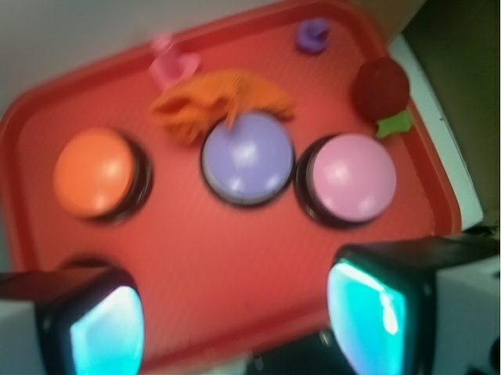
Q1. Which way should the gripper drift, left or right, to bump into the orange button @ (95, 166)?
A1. left

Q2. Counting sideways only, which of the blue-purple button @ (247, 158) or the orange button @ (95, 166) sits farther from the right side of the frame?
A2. the orange button

